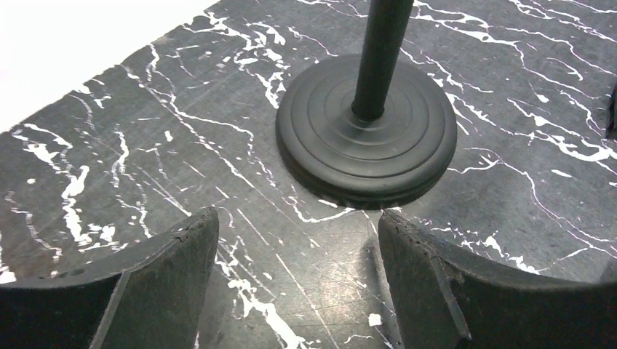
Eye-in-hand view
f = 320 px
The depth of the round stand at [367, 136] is 7.2 inches.
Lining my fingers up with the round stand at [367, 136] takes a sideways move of 1.6 inches to the right.
